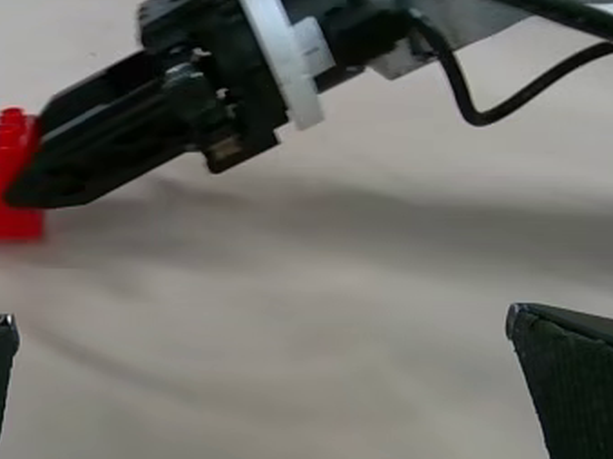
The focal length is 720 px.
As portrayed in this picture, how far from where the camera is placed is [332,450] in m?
0.186

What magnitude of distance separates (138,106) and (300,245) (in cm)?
8.1

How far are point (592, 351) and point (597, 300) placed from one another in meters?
0.190

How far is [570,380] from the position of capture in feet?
0.294

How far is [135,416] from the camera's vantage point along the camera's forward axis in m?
0.189

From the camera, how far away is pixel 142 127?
242 mm

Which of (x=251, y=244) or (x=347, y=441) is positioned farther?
(x=251, y=244)

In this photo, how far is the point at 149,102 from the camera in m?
0.239

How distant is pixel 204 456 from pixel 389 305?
0.304ft

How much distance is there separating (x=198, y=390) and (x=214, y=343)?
0.023 m

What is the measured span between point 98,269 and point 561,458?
7.71 inches

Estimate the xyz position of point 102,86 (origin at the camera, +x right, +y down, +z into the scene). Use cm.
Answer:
(-7.4, -5.3, 26.0)

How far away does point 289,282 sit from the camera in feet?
0.840

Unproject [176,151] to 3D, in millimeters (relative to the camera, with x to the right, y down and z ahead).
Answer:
(-46, -28, 255)

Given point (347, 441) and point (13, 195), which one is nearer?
point (347, 441)

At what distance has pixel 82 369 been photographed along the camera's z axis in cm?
20.6

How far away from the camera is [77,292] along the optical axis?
0.241 metres

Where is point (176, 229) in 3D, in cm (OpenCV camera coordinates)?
(-5.2, 0.0, 28.4)

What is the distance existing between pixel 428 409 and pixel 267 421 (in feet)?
0.149

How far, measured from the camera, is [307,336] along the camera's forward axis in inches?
8.99

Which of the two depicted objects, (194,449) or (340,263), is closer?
(194,449)
